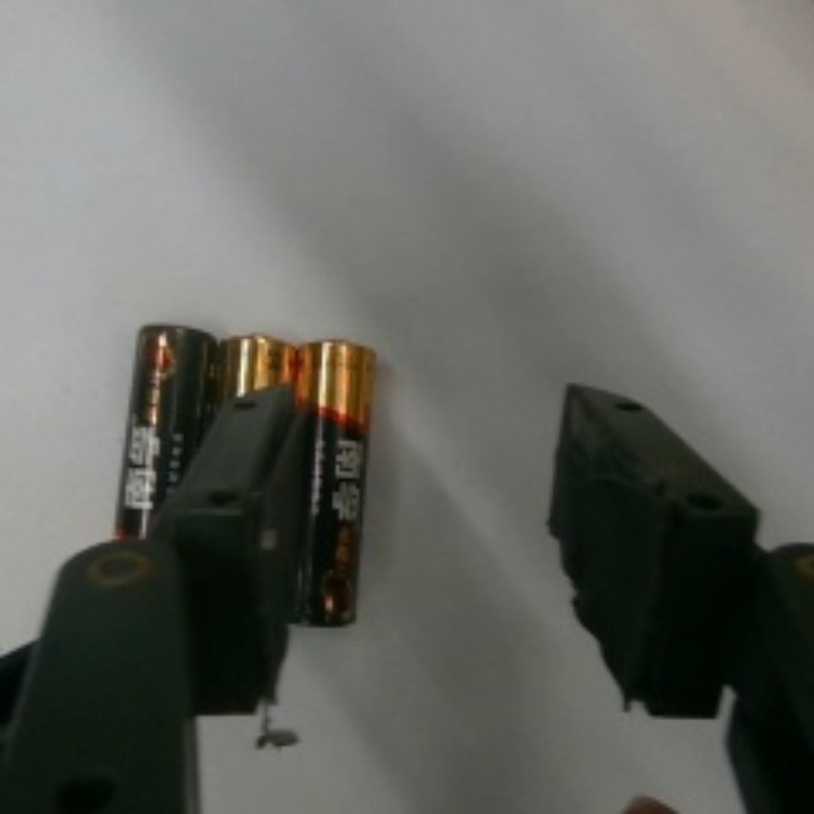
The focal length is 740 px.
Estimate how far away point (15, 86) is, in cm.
14.5
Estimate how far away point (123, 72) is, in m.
0.147
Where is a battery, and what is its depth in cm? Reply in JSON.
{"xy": [337, 364], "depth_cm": 13.1}
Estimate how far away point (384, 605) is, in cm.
13.8
